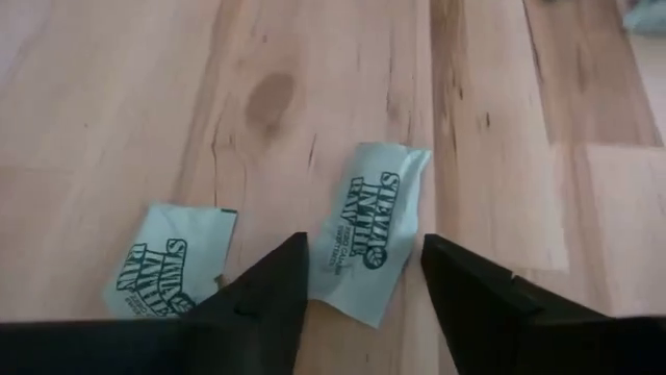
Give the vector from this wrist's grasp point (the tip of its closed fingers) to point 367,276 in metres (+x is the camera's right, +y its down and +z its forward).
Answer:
(-0.001, 0.011, 0.003)

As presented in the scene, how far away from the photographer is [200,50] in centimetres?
15.6

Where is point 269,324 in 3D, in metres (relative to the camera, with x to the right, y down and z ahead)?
(-0.014, 0.026, 0.065)

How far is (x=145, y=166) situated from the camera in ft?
0.434

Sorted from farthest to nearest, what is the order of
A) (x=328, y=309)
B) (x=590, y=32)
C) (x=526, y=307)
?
1. (x=590, y=32)
2. (x=328, y=309)
3. (x=526, y=307)

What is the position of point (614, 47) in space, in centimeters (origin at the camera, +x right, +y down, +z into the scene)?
(12.7, -6.5, 15.3)

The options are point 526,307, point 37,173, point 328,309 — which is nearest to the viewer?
point 526,307

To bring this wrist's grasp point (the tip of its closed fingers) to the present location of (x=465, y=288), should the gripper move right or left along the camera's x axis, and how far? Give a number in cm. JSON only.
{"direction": "right", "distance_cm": 1.9}

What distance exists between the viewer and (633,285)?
0.111 meters

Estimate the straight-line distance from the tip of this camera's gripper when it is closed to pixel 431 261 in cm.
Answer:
2.0

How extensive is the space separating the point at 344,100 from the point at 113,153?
0.097 metres

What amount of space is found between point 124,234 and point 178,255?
0.96 inches

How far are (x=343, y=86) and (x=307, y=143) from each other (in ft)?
0.105

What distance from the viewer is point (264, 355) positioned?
6.3cm

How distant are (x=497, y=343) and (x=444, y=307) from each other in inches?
0.94

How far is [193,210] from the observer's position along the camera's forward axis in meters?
0.123

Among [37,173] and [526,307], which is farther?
[37,173]

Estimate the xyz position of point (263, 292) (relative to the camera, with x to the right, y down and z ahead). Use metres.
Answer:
(-0.015, 0.021, 0.068)

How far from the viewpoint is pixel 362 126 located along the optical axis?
0.138 meters

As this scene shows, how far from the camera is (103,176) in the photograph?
131 mm

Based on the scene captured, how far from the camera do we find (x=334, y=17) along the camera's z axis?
0.164m

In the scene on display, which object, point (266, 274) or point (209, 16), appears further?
point (209, 16)

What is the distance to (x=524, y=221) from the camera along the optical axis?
4.75 inches

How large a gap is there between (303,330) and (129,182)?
88 millimetres

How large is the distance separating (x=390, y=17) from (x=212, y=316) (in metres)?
0.157

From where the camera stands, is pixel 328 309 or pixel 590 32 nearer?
pixel 328 309

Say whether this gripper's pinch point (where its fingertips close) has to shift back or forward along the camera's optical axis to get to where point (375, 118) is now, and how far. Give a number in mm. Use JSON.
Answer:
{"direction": "forward", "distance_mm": 30}
